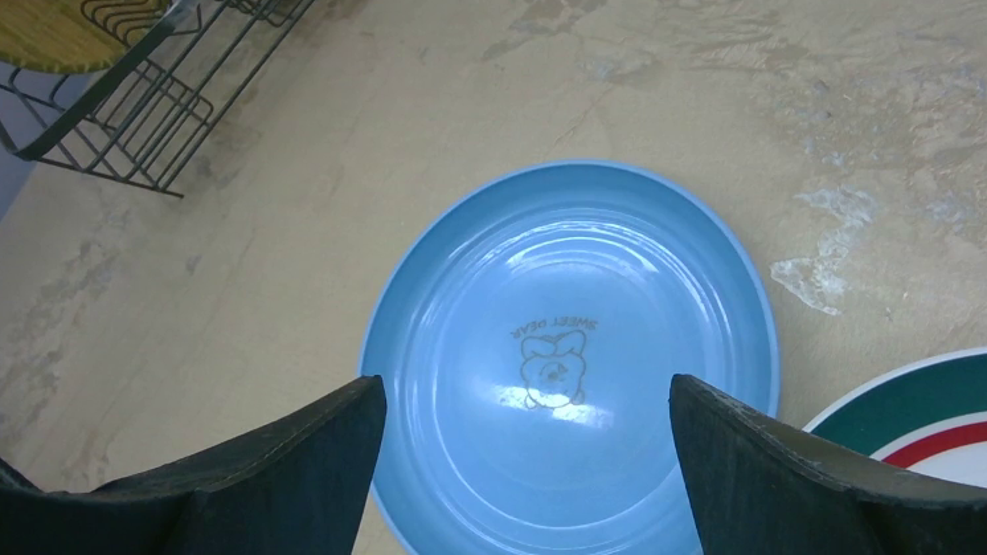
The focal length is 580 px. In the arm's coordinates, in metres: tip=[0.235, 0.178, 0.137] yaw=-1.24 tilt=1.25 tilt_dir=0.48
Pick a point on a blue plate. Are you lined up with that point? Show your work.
Blue plate: pixel (573, 290)
Spot straight below the gripper: (645, 449)
Offset right in the picture ~ -0.027 m
Offset up in the picture ~ 0.077 m
Picture right, in the arm's axes = (cos(yaw), sin(yaw)) = (cos(-1.24), sin(-1.24)) = (0.325, -0.946)
Picture up, in the arm's axes = (-sin(yaw), cos(yaw)) = (0.946, 0.325)
Move = offset right * picture right + offset up * picture up = -0.027 * (0.325, -0.946) + 0.077 * (0.946, 0.325) = (0.064, 0.051) m
Target = tip + move = (0.235, 0.178) + (0.064, 0.051) = (0.299, 0.229) m
Length of the move = sqrt(0.064**2 + 0.051**2) = 0.082 m
Lined up (within 0.02 m)? 0.082 >= 0.02, so no
